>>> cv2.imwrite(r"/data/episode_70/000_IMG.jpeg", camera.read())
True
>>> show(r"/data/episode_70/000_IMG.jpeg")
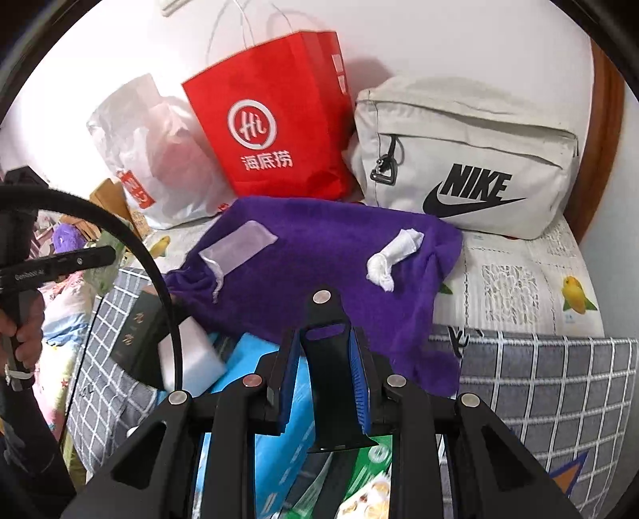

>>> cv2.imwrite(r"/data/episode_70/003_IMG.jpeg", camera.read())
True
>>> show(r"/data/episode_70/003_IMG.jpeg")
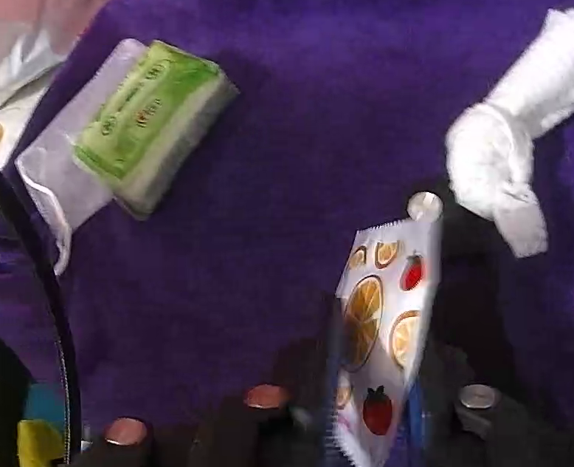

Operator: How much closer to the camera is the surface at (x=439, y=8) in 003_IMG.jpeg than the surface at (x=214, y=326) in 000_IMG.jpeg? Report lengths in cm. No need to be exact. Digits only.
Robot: 10
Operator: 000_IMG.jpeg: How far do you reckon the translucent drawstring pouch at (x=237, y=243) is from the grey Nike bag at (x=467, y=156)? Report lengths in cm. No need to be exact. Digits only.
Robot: 34
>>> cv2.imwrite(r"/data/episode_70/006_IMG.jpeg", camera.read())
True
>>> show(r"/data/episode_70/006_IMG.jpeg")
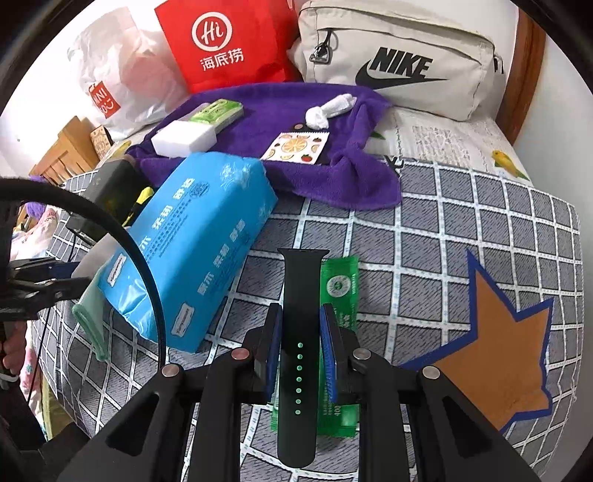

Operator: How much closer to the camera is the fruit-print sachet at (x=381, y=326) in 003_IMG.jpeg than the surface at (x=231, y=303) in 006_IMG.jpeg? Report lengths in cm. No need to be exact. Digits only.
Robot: 7
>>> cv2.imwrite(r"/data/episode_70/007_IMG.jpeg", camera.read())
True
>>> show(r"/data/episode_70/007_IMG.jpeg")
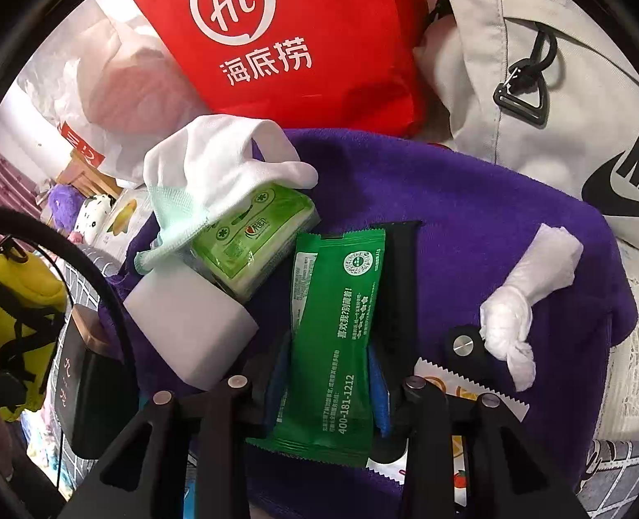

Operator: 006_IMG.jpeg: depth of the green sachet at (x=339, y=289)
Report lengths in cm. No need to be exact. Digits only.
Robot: 16
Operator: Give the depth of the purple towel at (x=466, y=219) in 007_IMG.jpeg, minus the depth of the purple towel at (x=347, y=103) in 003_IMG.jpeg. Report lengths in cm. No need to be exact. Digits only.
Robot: -4
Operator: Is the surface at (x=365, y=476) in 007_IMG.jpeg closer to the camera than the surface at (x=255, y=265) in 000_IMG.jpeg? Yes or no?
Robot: Yes.
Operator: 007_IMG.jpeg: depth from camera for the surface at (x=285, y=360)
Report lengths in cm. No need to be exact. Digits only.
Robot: 10
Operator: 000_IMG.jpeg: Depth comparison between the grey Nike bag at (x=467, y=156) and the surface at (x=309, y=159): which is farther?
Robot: surface at (x=309, y=159)
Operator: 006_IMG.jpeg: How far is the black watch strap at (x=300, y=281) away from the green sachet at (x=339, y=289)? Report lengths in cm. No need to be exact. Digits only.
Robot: 5
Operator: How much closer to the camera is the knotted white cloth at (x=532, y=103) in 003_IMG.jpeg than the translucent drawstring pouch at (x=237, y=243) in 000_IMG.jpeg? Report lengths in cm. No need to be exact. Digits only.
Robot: 23
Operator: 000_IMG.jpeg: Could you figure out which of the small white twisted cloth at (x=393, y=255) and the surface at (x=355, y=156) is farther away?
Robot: surface at (x=355, y=156)
